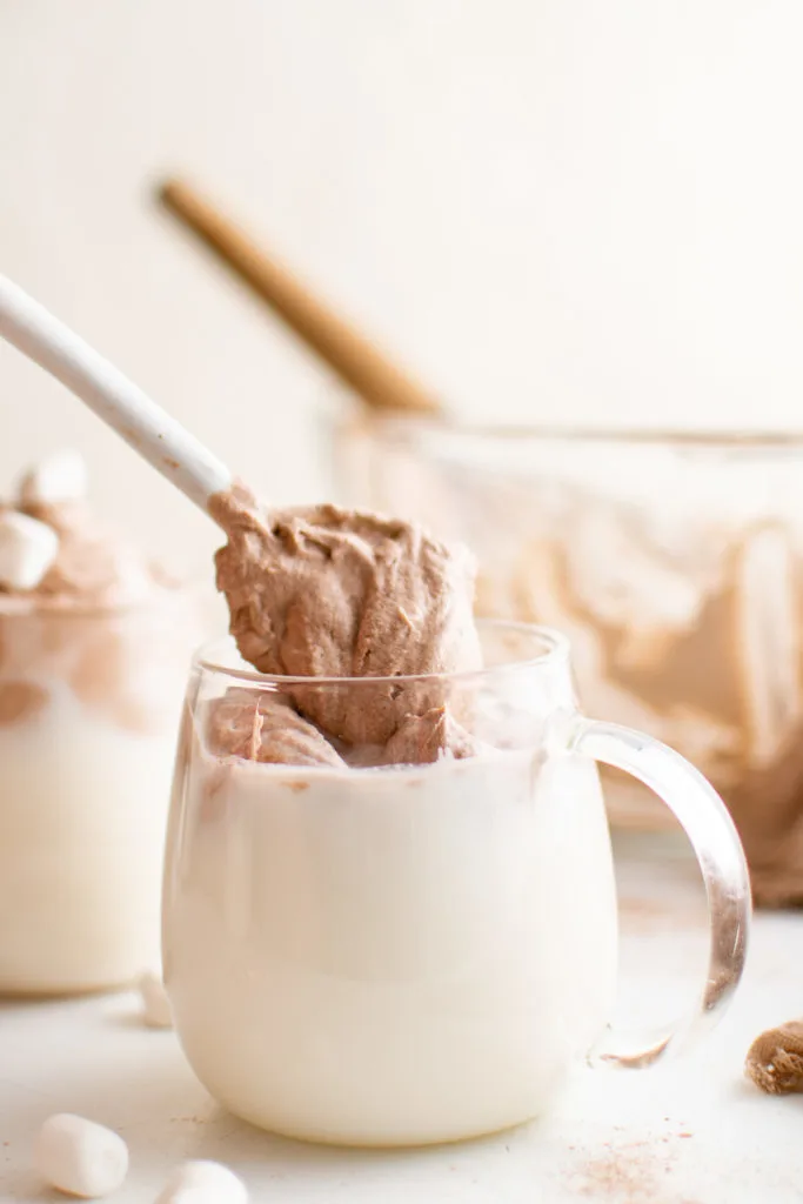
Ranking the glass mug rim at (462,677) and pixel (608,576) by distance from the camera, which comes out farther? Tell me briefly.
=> Pixel (608,576) is further away.
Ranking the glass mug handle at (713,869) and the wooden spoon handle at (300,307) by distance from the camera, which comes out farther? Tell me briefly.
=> The wooden spoon handle is further away.
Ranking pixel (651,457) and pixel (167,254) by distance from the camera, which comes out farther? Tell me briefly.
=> Pixel (167,254) is further away.
